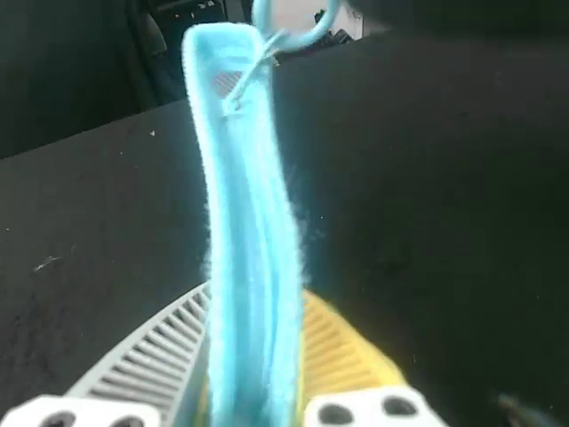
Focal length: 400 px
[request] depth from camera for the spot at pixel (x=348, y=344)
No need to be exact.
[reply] 106 mm
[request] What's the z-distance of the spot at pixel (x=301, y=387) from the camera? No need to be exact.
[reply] 99 mm
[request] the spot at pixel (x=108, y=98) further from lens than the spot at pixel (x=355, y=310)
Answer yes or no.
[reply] Yes
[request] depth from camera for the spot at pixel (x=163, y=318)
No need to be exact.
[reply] 109 mm
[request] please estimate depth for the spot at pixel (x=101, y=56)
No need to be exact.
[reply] 701 mm
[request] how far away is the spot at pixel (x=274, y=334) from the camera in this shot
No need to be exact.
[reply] 111 mm
